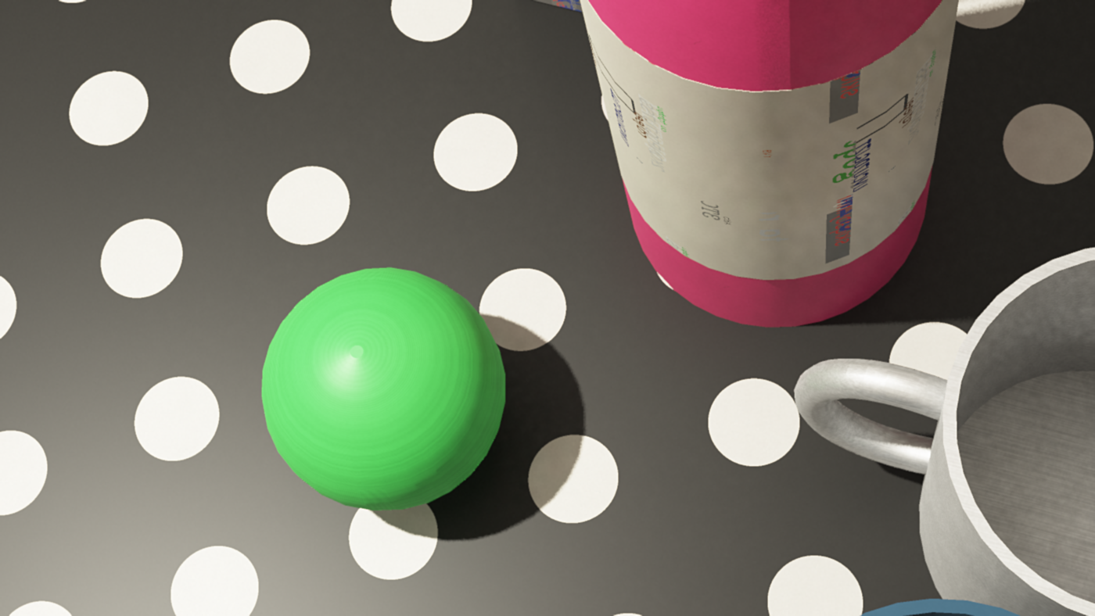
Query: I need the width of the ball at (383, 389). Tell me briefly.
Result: Maybe 2.5 inches.
